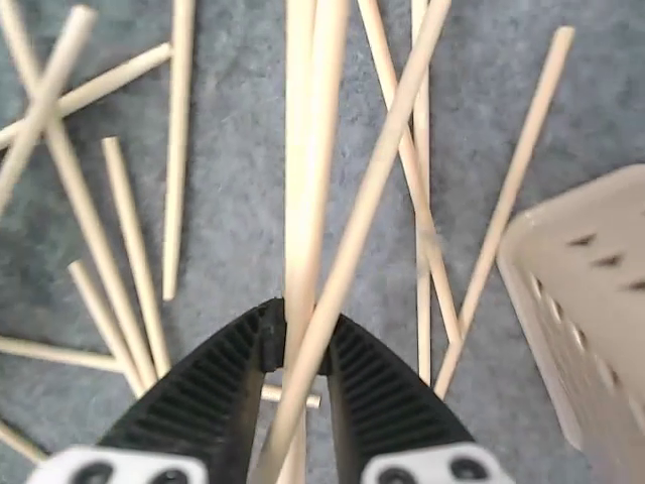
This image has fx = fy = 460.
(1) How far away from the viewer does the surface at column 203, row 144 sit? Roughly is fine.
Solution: Depth: 0.18m.
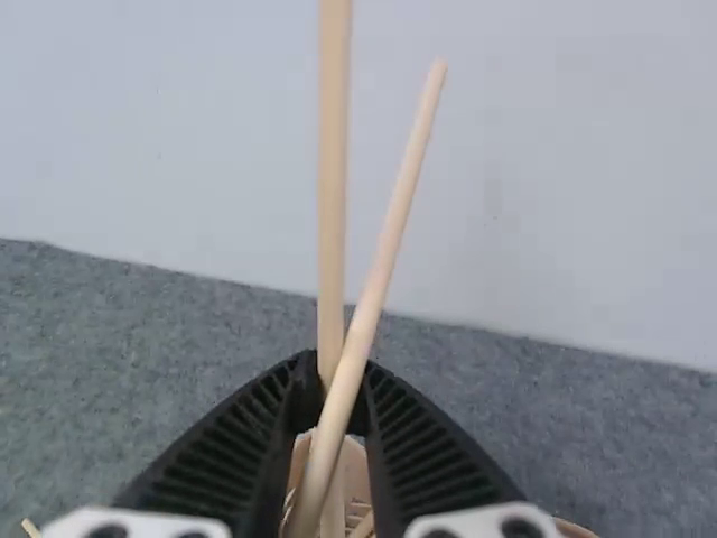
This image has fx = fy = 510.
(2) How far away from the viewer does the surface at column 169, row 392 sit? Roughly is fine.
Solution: Depth: 0.39m.
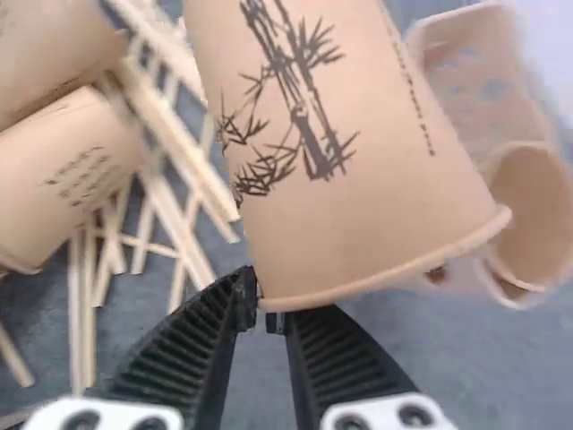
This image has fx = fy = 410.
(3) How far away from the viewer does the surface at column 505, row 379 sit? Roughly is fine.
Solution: Depth: 0.38m.
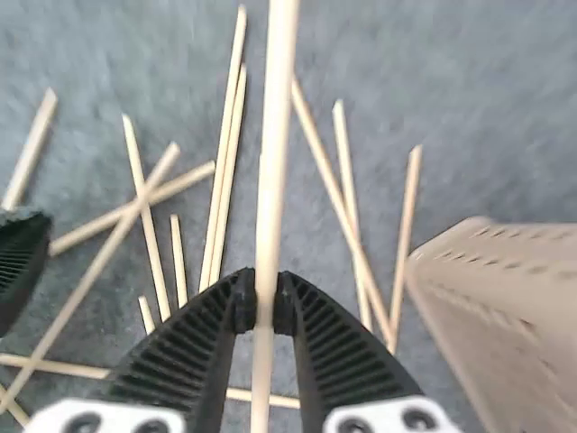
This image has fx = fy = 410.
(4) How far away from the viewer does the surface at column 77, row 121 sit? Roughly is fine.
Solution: Depth: 0.28m.
